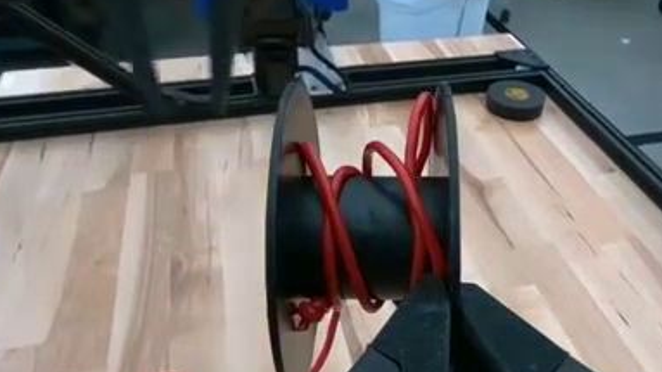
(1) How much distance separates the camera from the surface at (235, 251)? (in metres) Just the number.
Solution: 0.528
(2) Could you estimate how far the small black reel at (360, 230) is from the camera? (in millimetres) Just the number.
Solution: 122
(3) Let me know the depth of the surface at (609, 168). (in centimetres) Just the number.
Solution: 61.5
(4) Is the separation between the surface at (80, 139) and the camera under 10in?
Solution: No
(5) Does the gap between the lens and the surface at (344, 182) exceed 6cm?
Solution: Yes
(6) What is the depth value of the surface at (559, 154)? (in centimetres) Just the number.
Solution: 64.0
